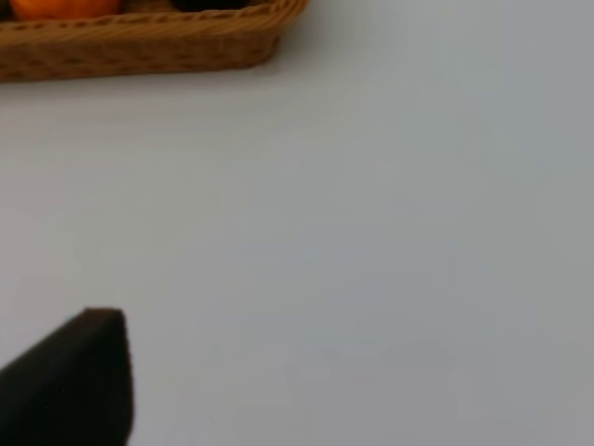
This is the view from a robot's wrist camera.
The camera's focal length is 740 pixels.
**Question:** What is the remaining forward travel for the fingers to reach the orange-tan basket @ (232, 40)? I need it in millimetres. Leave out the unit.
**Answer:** 390

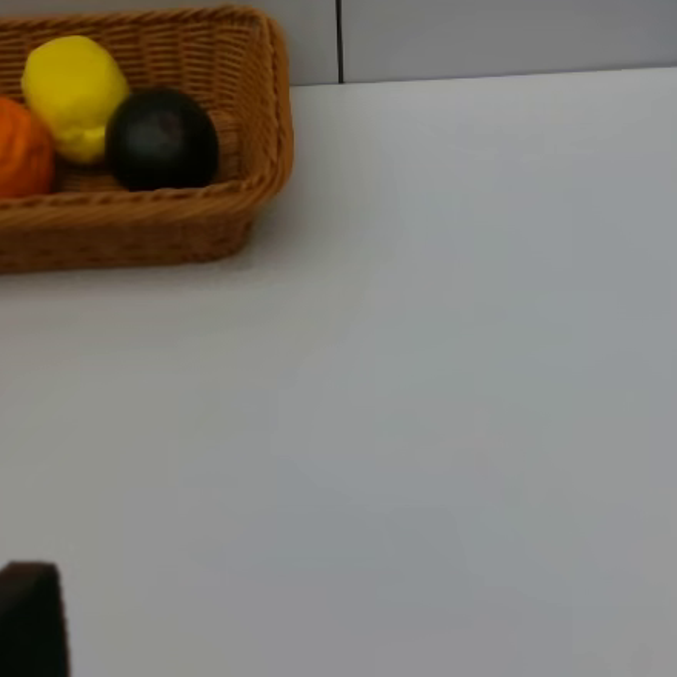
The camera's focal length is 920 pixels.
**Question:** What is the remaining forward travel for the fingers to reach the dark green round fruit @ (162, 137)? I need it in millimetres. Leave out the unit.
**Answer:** 423

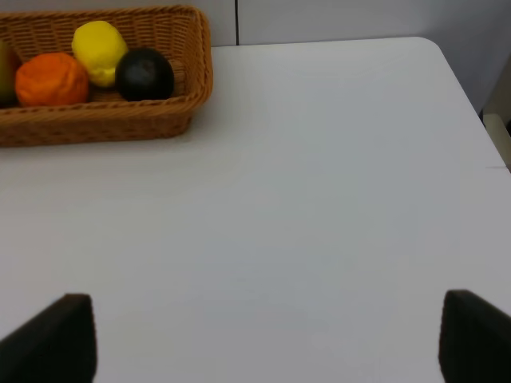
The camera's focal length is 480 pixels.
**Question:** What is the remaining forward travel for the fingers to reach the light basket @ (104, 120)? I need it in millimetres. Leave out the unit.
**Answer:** 368

